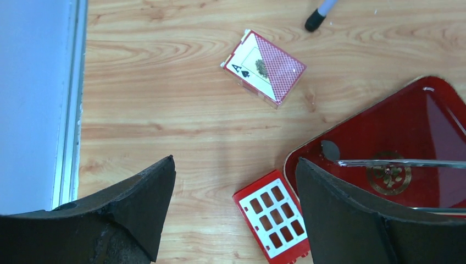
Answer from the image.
**Question:** Keeping the red tray at pixel column 410, row 127 where it is, which way must the white grid at pixel column 274, row 251 be moved to reach it, right or left?
Options: left | right
**Answer:** right

**Question:** Relative to where the red tray at pixel column 410, row 127 is in the frame, is the white grid at pixel column 274, row 251 up or down?
Options: up | down
**Answer:** down

**Question:** Does forward motion of 26 centimetres put the gripper's fingertips on the far side of the point level with the red tray at pixel column 410, row 127?
Options: Yes | No
**Answer:** Yes

